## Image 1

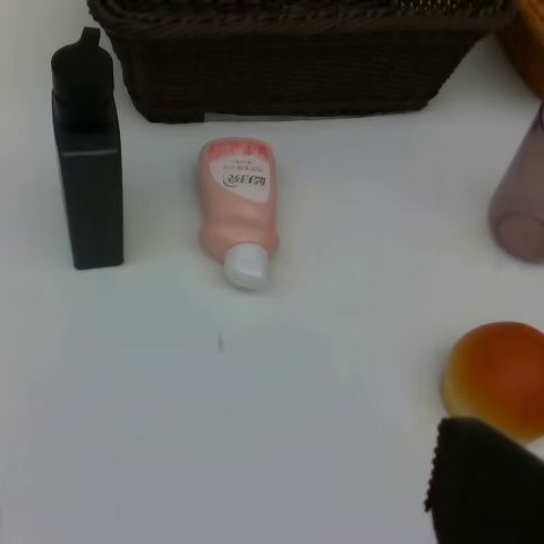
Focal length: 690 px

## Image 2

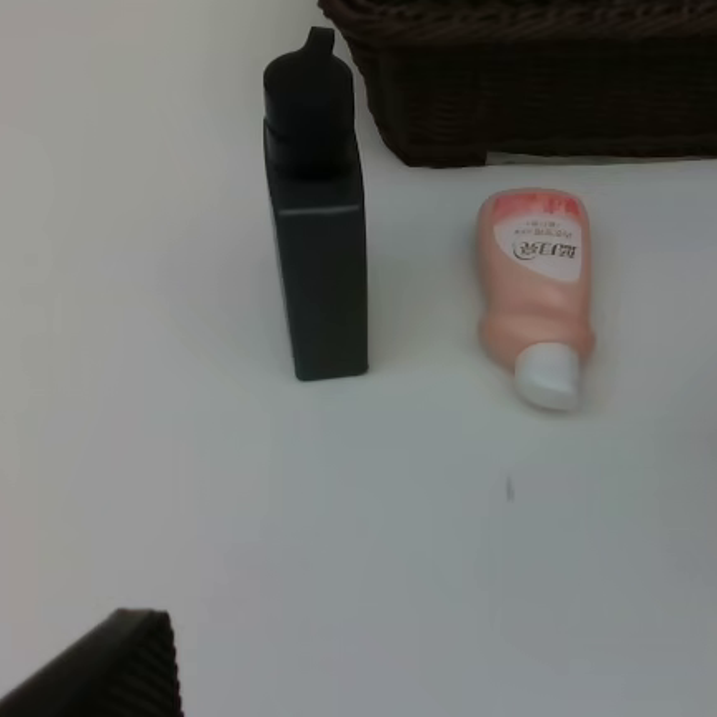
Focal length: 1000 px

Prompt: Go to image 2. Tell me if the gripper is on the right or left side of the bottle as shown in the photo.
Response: Left

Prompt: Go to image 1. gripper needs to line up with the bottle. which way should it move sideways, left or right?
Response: Left

